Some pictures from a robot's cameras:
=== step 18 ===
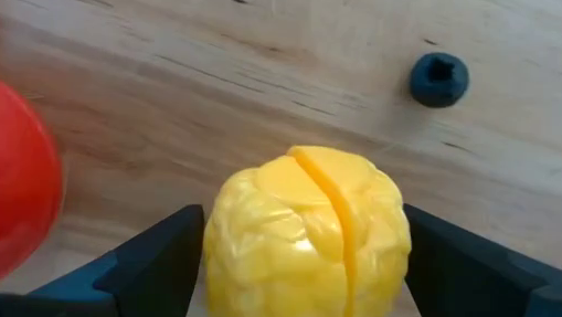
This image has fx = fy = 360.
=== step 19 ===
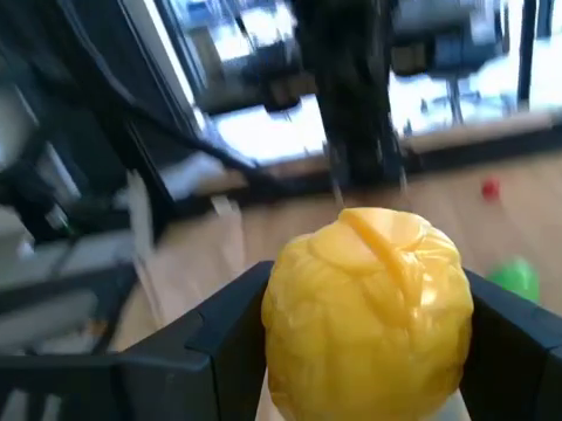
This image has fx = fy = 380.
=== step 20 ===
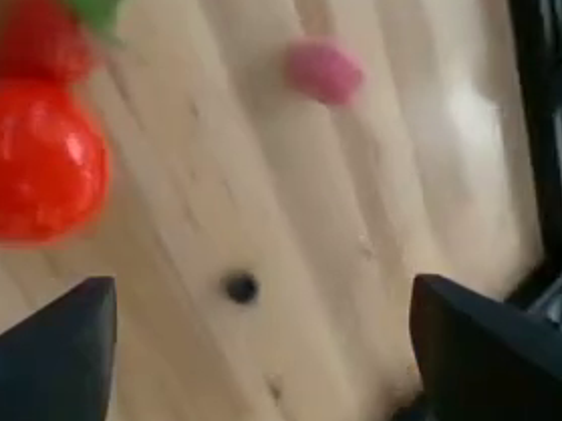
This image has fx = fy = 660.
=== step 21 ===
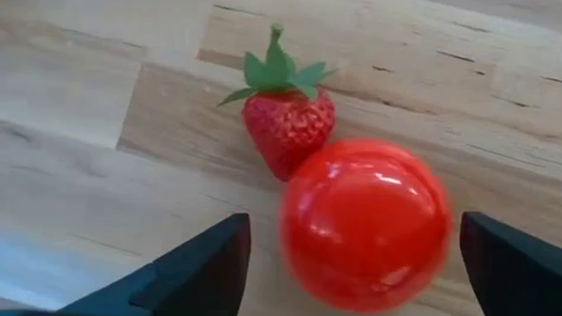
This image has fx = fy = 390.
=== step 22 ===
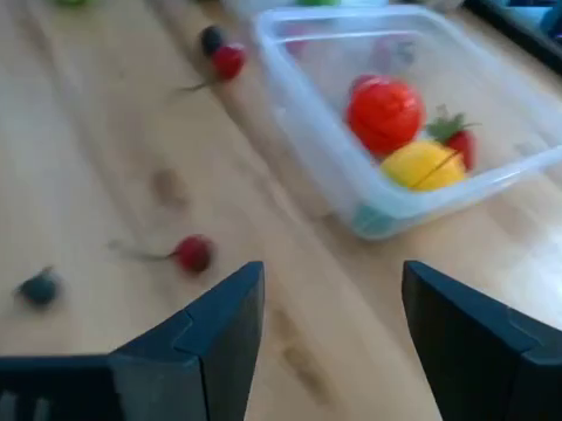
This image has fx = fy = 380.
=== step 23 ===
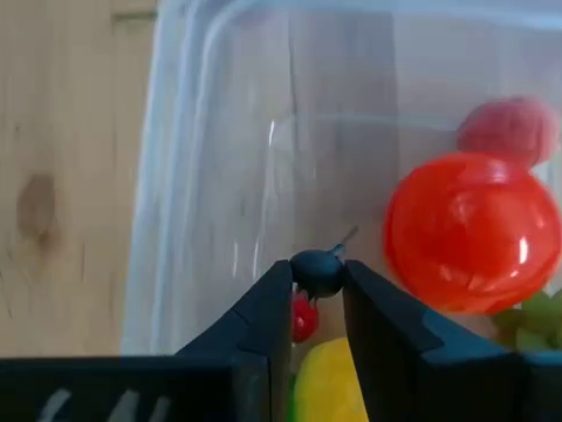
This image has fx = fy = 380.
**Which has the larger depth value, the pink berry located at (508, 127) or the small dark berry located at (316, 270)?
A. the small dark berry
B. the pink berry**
B

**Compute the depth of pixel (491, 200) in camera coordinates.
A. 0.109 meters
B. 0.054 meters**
A

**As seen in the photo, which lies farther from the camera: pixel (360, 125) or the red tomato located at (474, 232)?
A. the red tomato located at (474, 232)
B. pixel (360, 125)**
B

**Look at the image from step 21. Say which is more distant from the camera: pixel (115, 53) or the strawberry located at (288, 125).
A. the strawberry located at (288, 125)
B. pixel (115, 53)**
B

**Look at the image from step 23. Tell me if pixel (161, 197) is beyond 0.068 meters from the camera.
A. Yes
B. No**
A

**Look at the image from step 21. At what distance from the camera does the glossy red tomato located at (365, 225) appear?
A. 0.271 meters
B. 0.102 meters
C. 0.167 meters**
B

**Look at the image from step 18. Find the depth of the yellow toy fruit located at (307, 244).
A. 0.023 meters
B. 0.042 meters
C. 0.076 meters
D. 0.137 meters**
C

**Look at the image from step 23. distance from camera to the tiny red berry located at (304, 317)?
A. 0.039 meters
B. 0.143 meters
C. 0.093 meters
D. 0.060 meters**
B

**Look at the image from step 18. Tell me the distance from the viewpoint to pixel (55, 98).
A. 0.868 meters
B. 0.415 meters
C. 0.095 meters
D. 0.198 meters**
C

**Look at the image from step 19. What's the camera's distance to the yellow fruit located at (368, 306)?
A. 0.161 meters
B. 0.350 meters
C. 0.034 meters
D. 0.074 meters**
D

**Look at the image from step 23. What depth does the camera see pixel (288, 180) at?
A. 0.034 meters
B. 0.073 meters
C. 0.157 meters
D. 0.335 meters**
C

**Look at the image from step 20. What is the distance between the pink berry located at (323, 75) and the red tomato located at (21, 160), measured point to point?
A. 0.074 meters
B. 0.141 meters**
B

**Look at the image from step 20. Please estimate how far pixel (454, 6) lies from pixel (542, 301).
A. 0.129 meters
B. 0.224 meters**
B

